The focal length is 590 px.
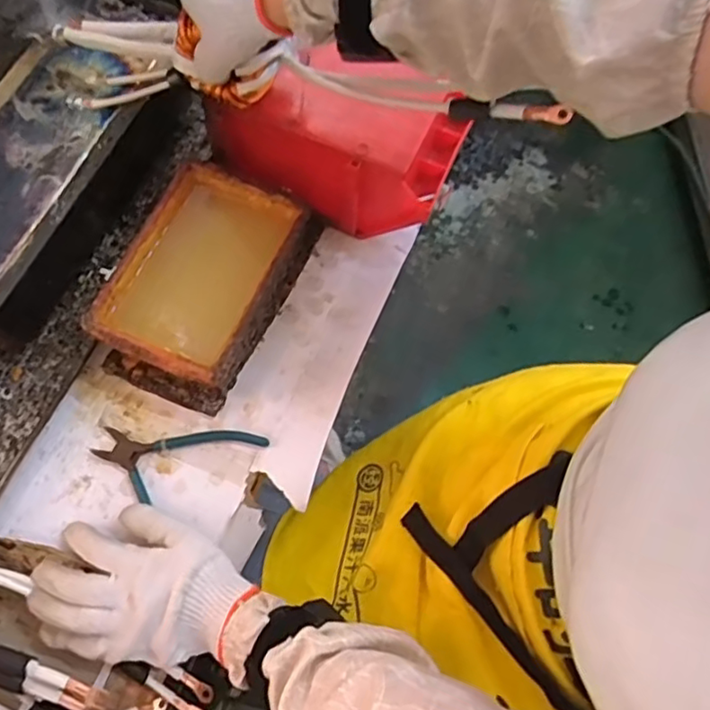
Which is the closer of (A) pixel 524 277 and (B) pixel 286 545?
(B) pixel 286 545

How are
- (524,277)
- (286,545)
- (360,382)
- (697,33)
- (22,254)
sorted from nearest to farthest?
1. (697,33)
2. (22,254)
3. (286,545)
4. (360,382)
5. (524,277)

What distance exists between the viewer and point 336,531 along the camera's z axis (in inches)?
22.83

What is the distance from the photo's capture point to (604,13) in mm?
280

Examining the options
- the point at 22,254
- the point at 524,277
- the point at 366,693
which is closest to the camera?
the point at 366,693

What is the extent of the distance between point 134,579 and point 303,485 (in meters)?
0.153

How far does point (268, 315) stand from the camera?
0.585 meters

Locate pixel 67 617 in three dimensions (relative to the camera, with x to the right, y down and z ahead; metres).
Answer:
(-0.222, 0.203, 0.451)

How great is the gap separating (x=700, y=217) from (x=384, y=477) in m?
1.357

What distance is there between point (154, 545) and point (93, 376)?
17.6 centimetres

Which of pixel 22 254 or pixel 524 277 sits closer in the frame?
pixel 22 254

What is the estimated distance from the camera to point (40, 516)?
505 mm

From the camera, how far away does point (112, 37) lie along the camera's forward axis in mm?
522

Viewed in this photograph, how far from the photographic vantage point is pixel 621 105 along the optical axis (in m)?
0.297

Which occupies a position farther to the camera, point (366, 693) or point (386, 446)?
point (386, 446)

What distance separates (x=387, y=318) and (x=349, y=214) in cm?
92.4

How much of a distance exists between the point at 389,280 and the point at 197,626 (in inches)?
13.90

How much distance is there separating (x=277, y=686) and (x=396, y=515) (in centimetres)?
19.1

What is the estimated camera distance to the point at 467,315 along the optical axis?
1568mm

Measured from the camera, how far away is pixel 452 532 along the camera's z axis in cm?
49.5

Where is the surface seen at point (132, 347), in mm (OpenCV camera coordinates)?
(-190, -6, 498)

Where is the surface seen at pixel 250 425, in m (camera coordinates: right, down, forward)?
(-0.097, 0.065, 0.547)

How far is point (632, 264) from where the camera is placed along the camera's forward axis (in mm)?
1687
